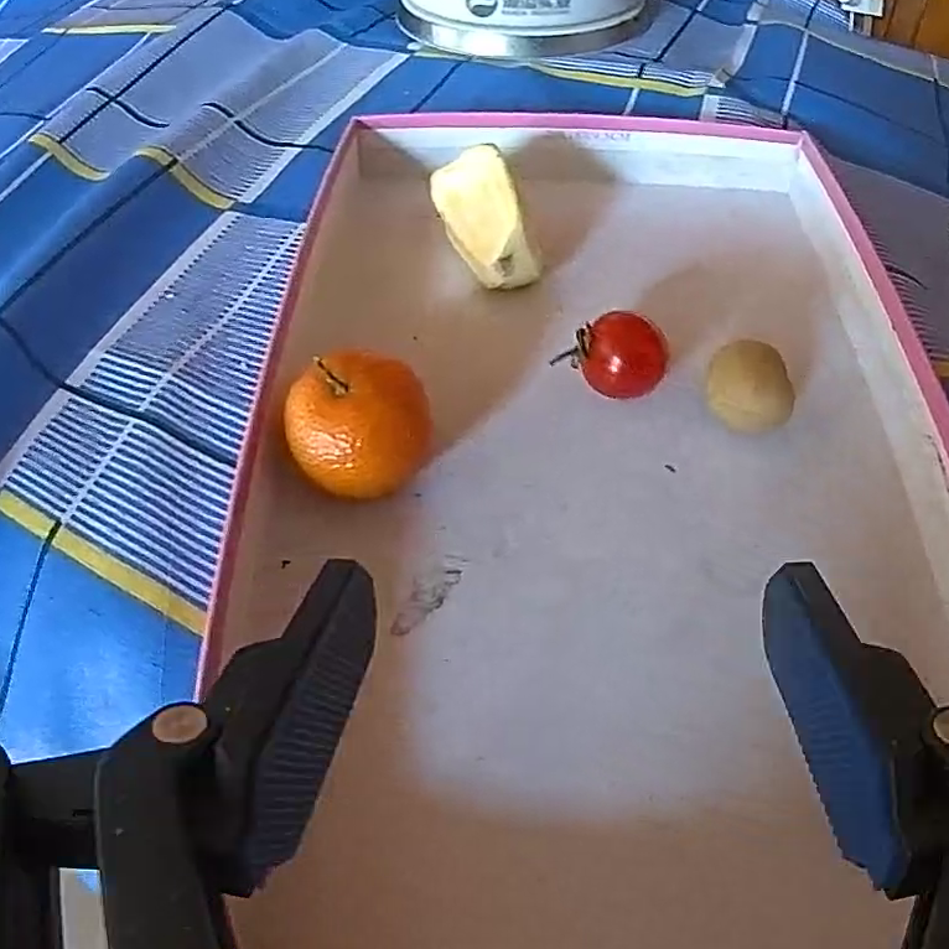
Operator: Judging by the image, how wide do you think the tomato is? A rough figure will do. Don't use digits.
Robot: One inch
Operator: Judging by the image, how wide do you think the pale round fruit is? A rough figure will do. Don't use digits.
Robot: One inch
Operator: How far away does the pale round fruit sit from the point where this was shot? A rough figure will do. Don't use digits.
Robot: Eight inches
Operator: Which sits closer to the camera, the orange or the tray, in this frame?
Robot: The orange
